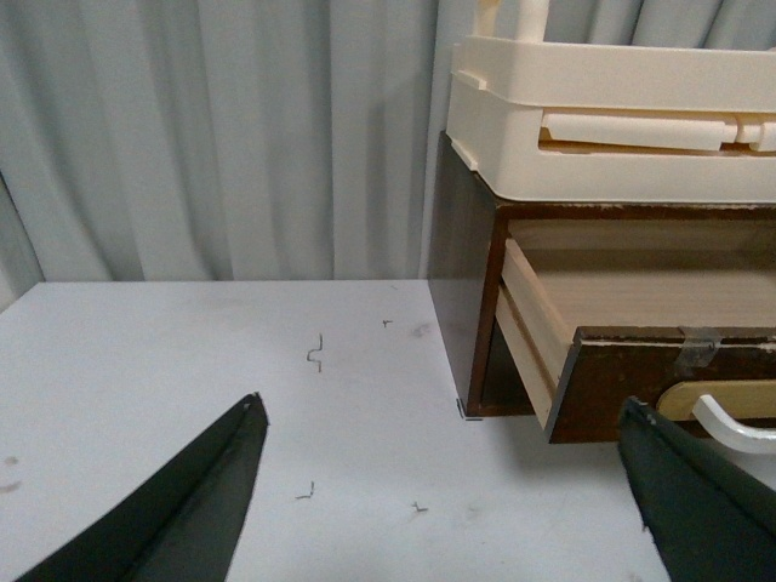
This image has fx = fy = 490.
How far forward, along the gripper's axis, is the drawer near [612, 388] from the tips of the jaws, in m?
0.122m
How far across, left or right, is the drawer near [612, 388] from the jaws, in m?
right: 0.112m
